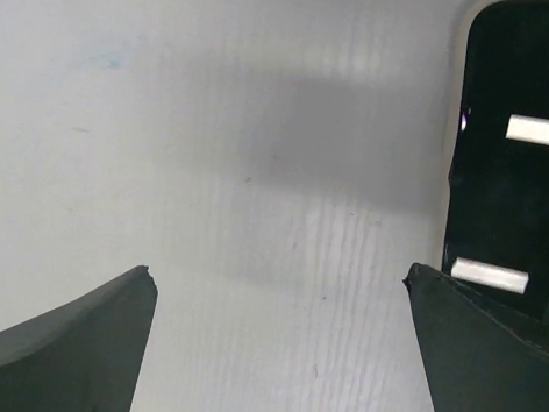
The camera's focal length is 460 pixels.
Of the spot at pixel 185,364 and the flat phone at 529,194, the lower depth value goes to the flat phone at 529,194.
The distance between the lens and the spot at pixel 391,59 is 17 centimeters.
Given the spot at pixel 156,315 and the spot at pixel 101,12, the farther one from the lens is the spot at pixel 156,315.
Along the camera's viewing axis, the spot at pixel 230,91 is 20 centimeters out.
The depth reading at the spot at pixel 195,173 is 21 centimeters.
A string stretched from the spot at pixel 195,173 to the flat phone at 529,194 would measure 14 centimeters.
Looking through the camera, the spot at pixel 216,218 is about 22 centimeters away.
